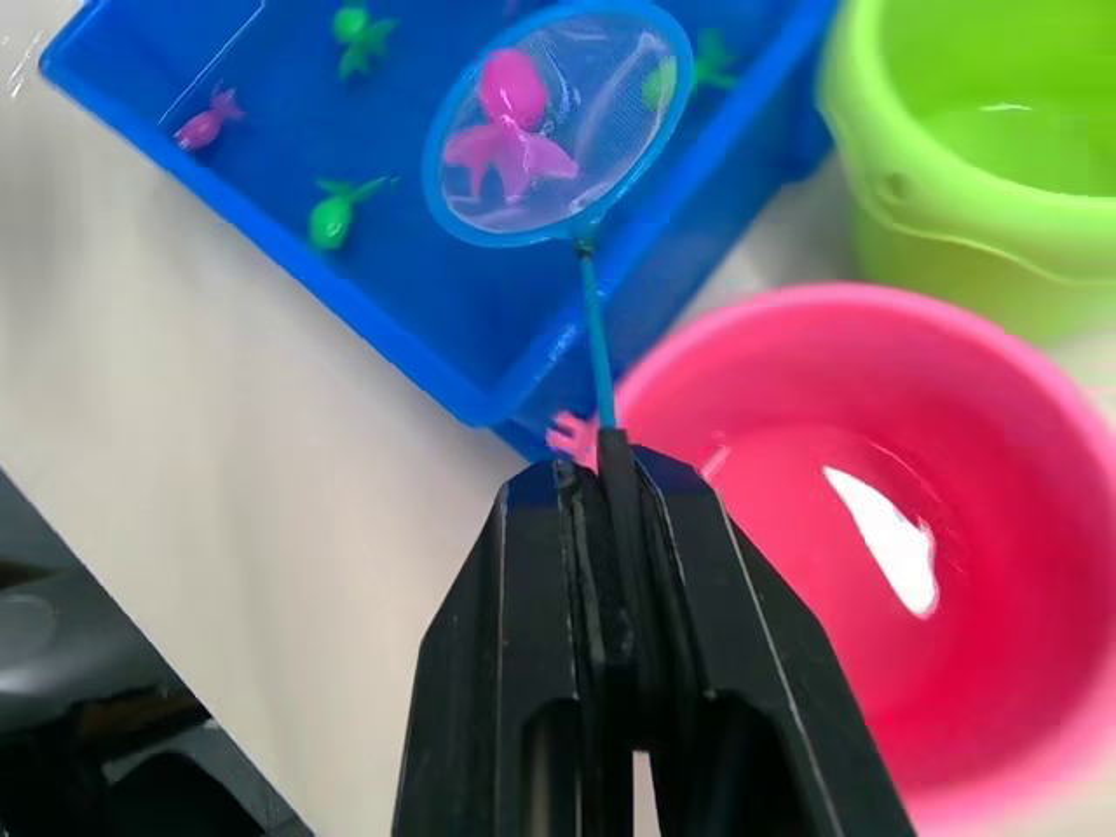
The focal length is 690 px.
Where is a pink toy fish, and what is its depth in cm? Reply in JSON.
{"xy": [525, 157], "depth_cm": 18.0}
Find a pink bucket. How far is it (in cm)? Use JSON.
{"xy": [912, 462], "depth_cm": 20.3}
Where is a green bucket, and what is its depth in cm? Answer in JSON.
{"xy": [970, 112], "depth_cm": 23.9}
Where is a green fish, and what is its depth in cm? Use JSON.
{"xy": [358, 30], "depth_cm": 34.2}
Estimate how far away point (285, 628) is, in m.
0.28
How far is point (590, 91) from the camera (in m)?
0.18
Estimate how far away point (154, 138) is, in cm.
28.4
